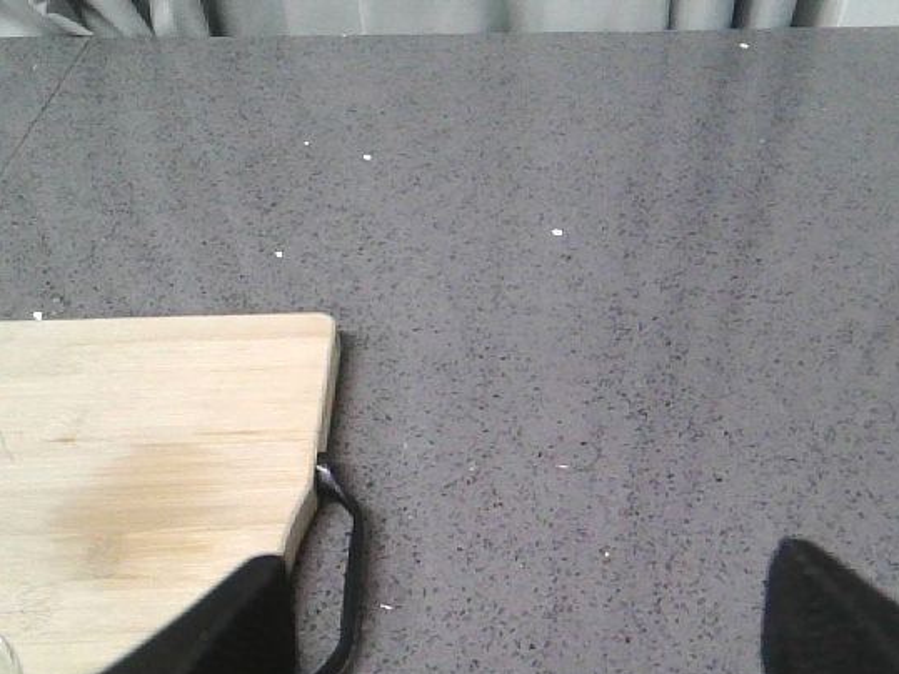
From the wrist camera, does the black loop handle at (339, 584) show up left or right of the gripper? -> Left
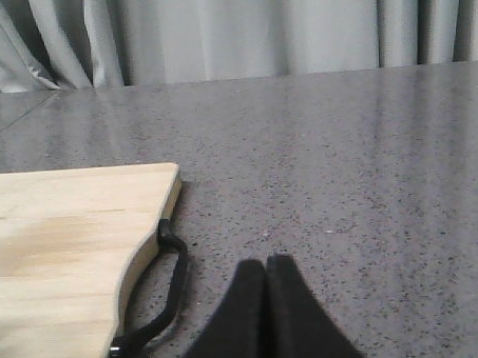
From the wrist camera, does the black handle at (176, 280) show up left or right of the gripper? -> Left
